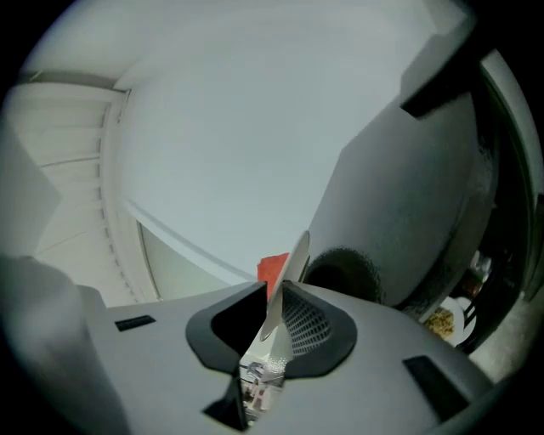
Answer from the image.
> hey which is further back, the point at (247, 125) or the point at (201, 211)
The point at (201, 211)
> Give the depth of the point at (173, 217) relative to the camera.
573 mm
> the depth at the point at (313, 177)?
361 mm
> Tell me how far into the scene the point at (164, 205) sits, measured from the camera.
567 mm
> I'm wondering how far the point at (252, 269) is from the point at (173, 217).
486 mm
